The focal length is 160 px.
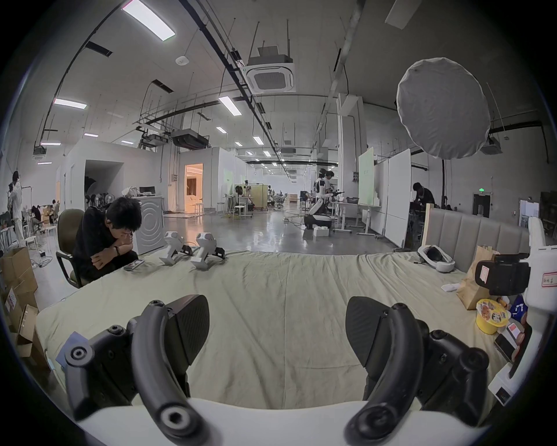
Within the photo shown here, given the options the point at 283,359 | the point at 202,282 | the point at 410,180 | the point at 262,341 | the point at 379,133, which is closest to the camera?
the point at 283,359

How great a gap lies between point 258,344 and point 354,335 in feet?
1.187

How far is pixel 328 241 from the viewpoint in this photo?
3131 mm

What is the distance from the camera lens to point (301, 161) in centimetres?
699.0

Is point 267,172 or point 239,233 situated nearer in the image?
point 239,233

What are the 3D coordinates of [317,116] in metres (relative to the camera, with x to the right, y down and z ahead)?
(1.638, -4.495, 5.825)

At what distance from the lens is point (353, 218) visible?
509.0 cm

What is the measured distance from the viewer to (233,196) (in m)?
6.223

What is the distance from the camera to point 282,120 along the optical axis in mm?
6315

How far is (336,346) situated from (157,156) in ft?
26.784

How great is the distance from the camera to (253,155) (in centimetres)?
723.3

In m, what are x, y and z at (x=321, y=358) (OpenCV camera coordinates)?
(0.101, 0.317, 0.296)

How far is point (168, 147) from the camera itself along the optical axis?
18.475 feet

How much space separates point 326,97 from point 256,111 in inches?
107.62

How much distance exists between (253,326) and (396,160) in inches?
138.11

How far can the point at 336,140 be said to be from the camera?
6.165 m

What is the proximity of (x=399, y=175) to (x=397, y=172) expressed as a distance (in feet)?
0.351

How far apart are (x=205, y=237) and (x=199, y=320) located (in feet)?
2.580

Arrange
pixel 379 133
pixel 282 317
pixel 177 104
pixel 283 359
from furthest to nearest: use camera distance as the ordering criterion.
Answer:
1. pixel 379 133
2. pixel 177 104
3. pixel 282 317
4. pixel 283 359

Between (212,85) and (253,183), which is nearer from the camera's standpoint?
(212,85)

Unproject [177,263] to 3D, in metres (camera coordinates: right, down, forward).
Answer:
(-0.558, 0.217, 0.785)

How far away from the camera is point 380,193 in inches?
132.64

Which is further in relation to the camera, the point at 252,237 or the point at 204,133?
the point at 204,133
